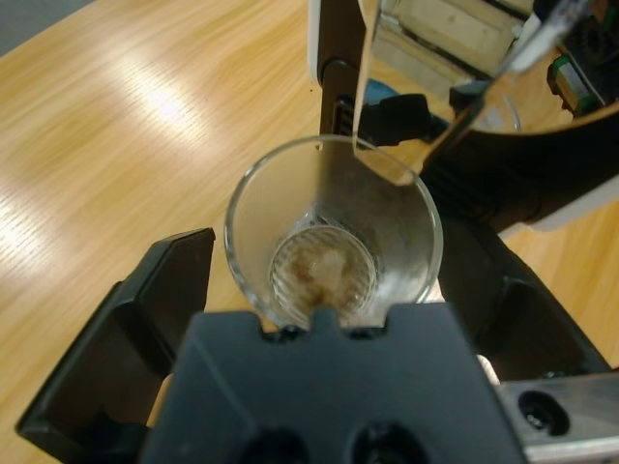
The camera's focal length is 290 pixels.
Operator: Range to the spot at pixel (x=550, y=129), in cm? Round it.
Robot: Roughly 6 centimeters.
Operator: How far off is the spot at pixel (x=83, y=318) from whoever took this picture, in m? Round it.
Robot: Roughly 0.18 meters.
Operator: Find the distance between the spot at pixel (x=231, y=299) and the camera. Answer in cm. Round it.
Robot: Roughly 19 centimeters.
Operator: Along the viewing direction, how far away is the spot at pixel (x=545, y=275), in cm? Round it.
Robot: Roughly 21 centimeters.
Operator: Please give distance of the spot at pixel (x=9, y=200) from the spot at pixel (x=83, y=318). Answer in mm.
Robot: Roughly 113 millimeters.
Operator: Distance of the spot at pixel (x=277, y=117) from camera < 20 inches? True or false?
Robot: True.
